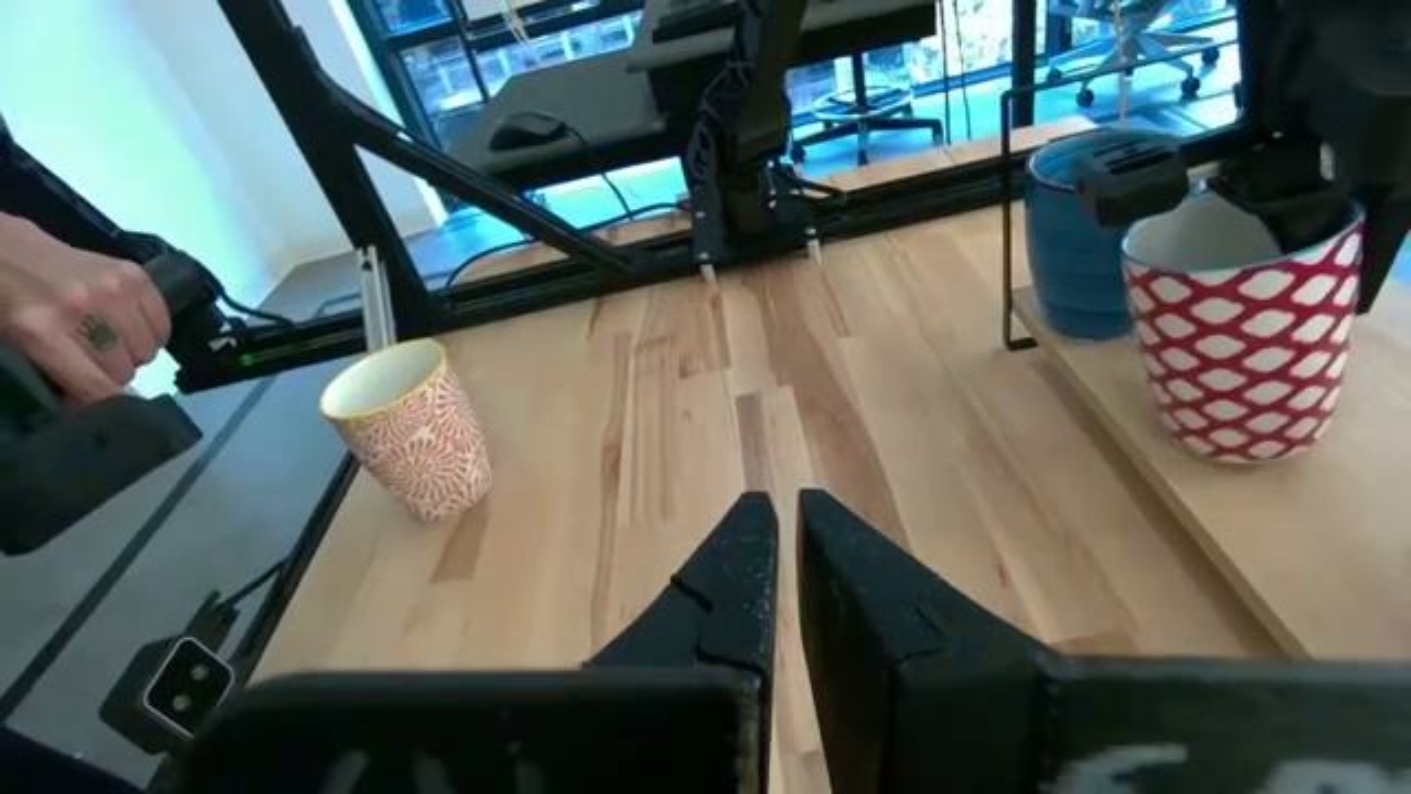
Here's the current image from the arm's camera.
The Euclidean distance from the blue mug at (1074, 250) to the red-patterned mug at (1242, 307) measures 4.6 inches.
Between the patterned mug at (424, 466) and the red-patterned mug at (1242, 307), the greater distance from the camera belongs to the patterned mug.
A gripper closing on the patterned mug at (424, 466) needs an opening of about 3.1 inches.
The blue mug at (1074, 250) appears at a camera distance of 15.5 inches.
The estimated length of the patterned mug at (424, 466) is 5.0 inches.
